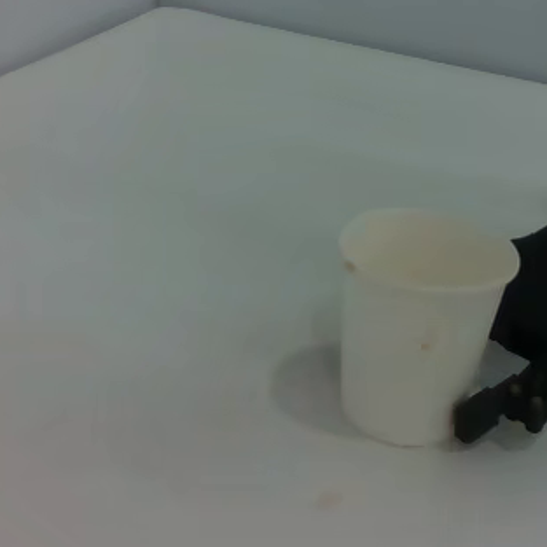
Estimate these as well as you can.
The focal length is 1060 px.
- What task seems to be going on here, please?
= The gripper seems to be grasping or releasing a white cup on a pale surface.
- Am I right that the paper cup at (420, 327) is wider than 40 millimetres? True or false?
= True
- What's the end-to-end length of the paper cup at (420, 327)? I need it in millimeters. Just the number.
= 96
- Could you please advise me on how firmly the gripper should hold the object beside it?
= Hold it gently by the sides, since squeezing too hard could crush it.
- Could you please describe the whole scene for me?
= A plain white cup with a few small brownish marks stands upright on a pale, mostly bare surface. Black gripper parts reach in from the right edge, next to the cup. A greyish background is visible along the top.
